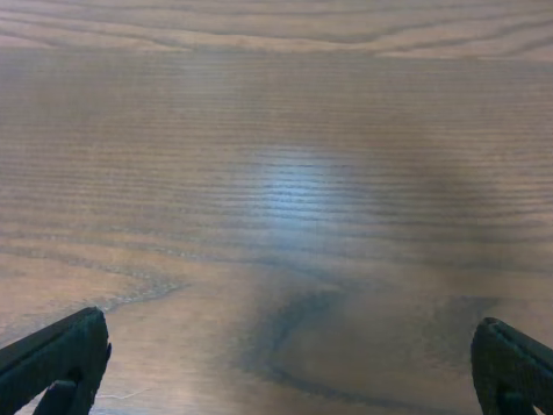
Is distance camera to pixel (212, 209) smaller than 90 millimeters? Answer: No
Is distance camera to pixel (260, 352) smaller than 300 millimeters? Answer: Yes
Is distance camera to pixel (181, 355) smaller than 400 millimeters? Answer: Yes
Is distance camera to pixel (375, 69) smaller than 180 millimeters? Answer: No
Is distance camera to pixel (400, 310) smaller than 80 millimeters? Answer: No
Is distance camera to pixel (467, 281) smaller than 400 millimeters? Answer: Yes
